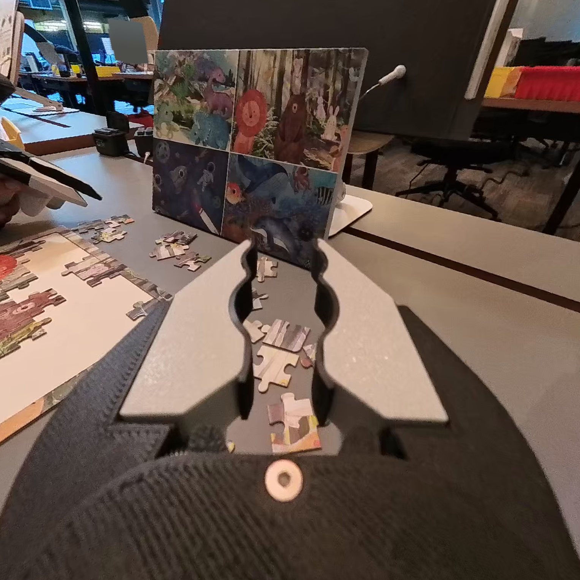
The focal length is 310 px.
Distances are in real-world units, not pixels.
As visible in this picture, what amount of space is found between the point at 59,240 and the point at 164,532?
47.8 centimetres

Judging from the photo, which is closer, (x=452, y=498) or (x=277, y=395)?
(x=452, y=498)

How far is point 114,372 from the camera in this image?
73 millimetres

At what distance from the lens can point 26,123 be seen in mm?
928

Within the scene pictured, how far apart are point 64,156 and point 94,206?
0.376 meters

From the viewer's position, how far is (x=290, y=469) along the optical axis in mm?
54

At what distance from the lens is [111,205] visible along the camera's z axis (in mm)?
498

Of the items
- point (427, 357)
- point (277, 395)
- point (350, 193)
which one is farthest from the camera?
point (350, 193)

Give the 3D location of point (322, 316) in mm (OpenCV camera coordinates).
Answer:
(12, 9, 110)

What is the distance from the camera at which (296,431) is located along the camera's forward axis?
21.2cm

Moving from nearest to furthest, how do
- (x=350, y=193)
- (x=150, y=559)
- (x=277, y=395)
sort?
(x=150, y=559) < (x=277, y=395) < (x=350, y=193)

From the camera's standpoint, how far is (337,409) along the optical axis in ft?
0.245

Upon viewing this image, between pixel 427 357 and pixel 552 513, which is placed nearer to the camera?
pixel 552 513

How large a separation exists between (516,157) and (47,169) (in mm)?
4100

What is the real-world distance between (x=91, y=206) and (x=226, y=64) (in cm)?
32.5

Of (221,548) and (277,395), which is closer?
(221,548)

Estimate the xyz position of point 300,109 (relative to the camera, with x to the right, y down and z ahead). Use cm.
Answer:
(1.1, -19.0, 30.9)

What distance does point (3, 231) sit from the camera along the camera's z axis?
1.389 feet

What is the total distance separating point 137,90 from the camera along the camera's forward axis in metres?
2.593

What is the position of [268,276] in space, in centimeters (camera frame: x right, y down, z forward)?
(-2.5, -1.7, 34.9)

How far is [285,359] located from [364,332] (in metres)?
0.181

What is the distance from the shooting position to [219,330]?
0.084 meters

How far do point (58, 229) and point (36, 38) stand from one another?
487.0 cm
